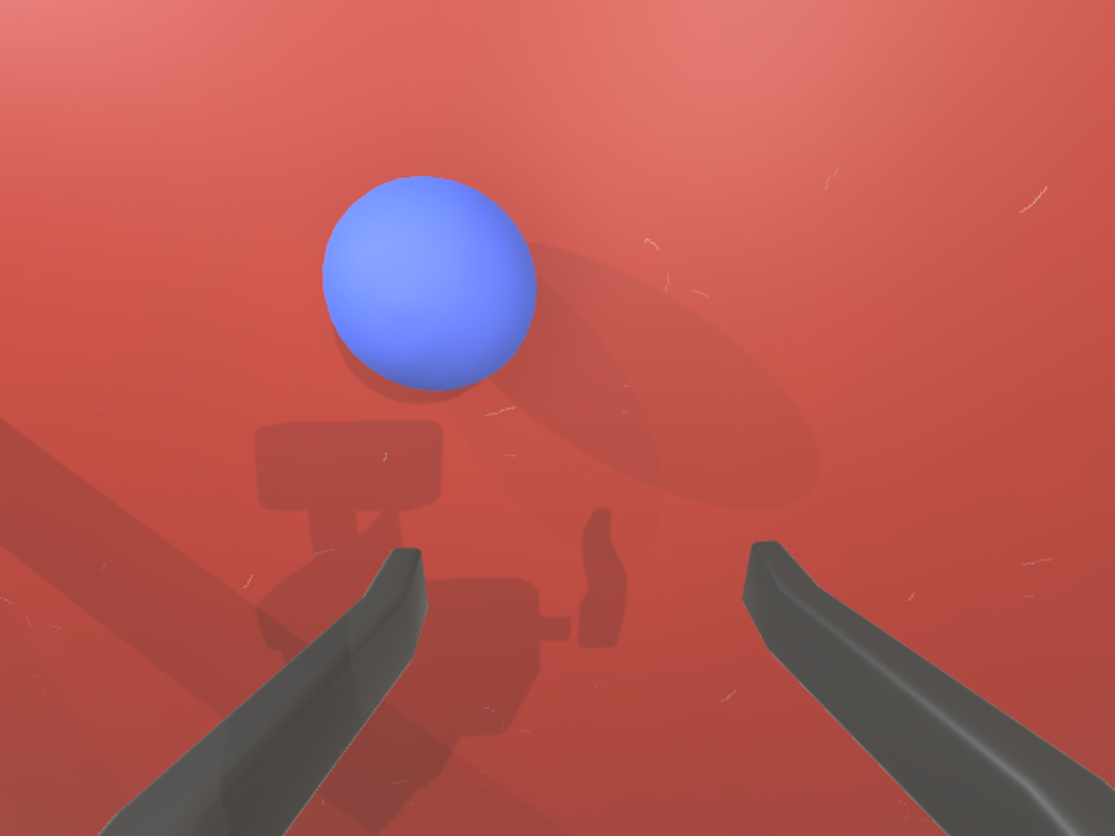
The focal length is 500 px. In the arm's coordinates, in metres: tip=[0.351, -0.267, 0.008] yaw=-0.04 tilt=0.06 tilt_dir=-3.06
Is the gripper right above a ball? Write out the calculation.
Ball: at (429, 283)
Where the gripper would land: (580, 412)
Gap right in the picture ≈ -0.043 m
Gap up in the picture ≈ 0.063 m
Picture right, in the arm's axes = (cos(yaw), sin(yaw)) = (cos(-0.04), sin(-0.04)) = (0.999, -0.040)
Picture up, in the arm's axes = (-sin(yaw), cos(yaw)) = (0.040, 0.999)
Move = gap right × picture right + gap up × picture up = -0.043 × (0.999, -0.040) + 0.063 × (0.040, 0.999) = (-0.040, 0.065) m
Goal = tip + move = (0.351, -0.267) + (-0.040, 0.065) = (0.311, -0.202) m
Length of the move = √((-0.040)² + 0.065²) = 0.076 m
Lined up (within 0.02 m)? 0.076 ≥ 0.02, so no
